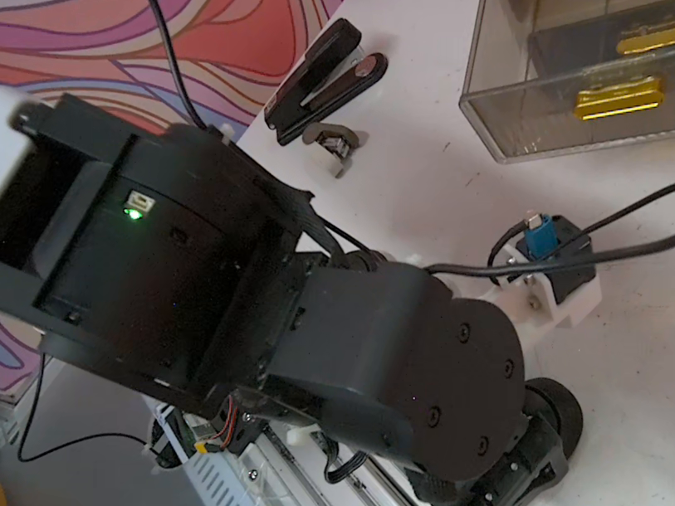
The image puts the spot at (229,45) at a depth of 0.812 metres.
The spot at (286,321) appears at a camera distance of 0.205 metres.
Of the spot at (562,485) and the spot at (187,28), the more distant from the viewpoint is the spot at (187,28).
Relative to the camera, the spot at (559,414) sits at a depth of 0.333 metres.
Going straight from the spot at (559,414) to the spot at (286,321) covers 0.217 metres.
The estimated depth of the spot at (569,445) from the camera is 0.334 metres.
